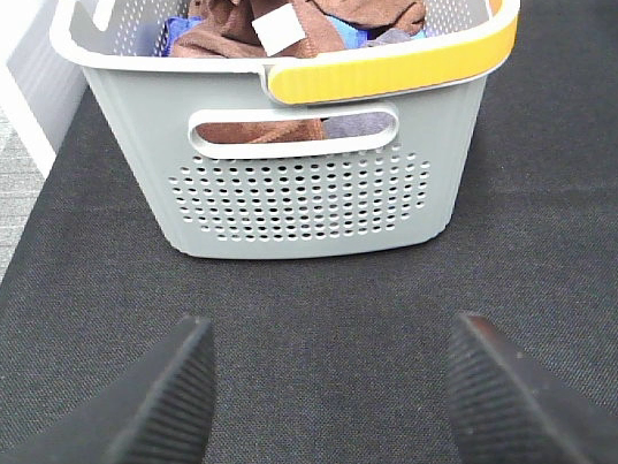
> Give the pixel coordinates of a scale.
no scale visible
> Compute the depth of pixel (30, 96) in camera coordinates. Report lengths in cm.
59.7
